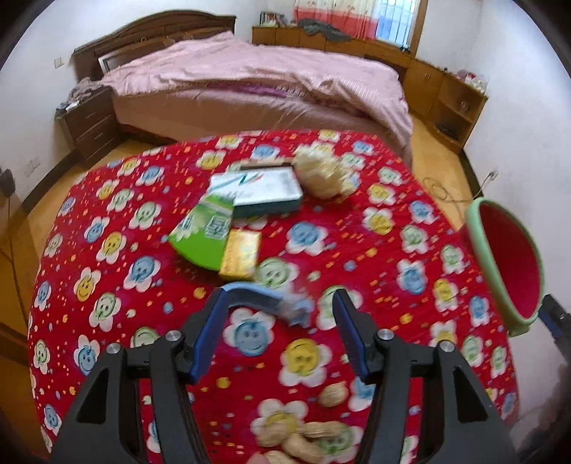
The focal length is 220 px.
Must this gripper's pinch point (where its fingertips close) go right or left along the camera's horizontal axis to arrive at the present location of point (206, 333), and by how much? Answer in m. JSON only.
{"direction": "left", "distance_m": 0.030}

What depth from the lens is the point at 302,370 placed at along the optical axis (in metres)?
0.14

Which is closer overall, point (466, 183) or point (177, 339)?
point (177, 339)

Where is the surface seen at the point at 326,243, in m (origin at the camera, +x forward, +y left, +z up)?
(0.203, -0.041, -0.007)

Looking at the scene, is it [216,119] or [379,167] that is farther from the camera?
[216,119]

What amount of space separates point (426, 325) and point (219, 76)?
1.09m

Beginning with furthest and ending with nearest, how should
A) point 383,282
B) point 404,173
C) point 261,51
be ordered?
point 261,51, point 404,173, point 383,282

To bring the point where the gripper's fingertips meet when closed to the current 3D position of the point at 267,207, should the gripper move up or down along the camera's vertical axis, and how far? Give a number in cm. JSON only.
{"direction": "up", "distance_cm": 6.2}

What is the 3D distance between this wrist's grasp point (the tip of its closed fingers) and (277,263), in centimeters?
5.7

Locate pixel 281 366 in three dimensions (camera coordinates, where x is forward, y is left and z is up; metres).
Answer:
(0.136, 0.001, -0.092)

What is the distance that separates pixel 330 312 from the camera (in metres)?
0.16

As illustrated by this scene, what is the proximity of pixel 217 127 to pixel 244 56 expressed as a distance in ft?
2.63

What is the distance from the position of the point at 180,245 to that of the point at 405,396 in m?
0.17

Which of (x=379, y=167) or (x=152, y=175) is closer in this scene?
(x=152, y=175)

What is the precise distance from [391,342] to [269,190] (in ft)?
0.57

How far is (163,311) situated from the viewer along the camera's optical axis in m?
0.15

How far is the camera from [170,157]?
27.0 centimetres

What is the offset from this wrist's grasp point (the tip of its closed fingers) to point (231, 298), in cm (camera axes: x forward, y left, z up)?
(2.4, 3.7, -1.1)

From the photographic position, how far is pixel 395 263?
19.4cm

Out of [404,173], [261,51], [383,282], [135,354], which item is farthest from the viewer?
[261,51]

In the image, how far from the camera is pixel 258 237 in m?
0.18

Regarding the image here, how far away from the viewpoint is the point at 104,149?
115.0 cm

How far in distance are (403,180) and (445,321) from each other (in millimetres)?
202

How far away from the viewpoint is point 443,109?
1683mm

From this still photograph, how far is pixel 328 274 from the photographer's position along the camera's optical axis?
183 mm

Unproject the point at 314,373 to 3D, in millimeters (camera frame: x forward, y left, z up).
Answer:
(134, -22, -98)

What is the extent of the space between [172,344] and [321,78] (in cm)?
88.9
